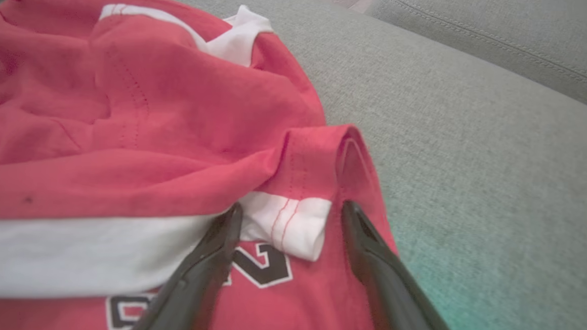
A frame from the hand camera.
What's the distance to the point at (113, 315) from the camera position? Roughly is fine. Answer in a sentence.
Its depth is about 6 centimeters.
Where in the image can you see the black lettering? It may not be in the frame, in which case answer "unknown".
(262, 267)
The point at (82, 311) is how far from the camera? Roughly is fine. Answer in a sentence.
Its depth is about 6 centimeters.
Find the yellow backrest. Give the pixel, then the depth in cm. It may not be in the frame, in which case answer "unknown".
unknown
